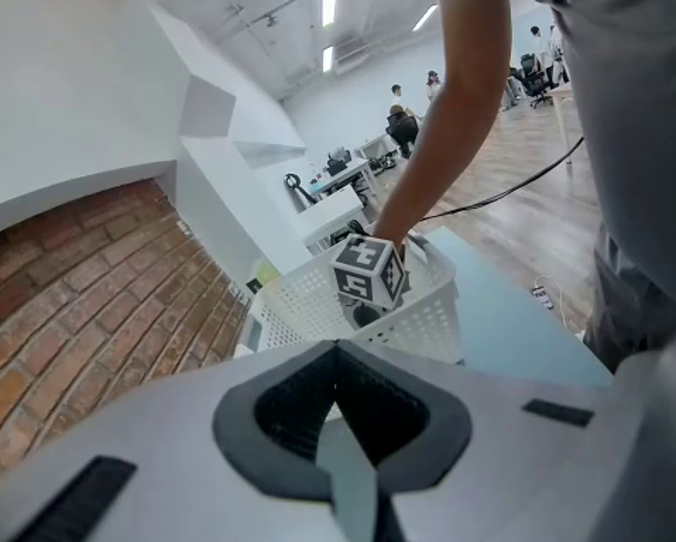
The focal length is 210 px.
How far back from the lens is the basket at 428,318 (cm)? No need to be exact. 27 cm or so.
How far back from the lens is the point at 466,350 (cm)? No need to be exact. 36 cm or so.
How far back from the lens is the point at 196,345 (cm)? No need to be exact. 56 cm or so.
